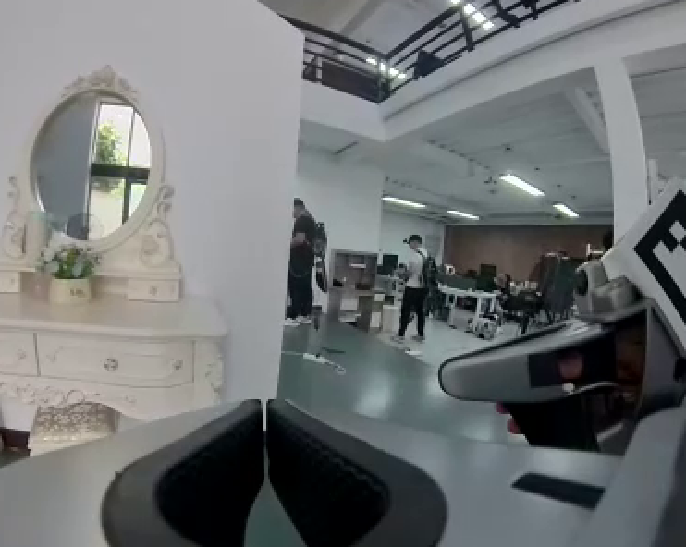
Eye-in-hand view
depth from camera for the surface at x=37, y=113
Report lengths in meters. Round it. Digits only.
0.51
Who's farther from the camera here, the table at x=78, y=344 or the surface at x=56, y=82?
surface at x=56, y=82
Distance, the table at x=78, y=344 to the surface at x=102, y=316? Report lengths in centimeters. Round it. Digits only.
10
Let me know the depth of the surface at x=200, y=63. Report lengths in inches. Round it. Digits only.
33
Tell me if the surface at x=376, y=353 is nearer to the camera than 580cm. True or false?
true
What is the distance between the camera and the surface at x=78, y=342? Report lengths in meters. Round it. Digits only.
0.44
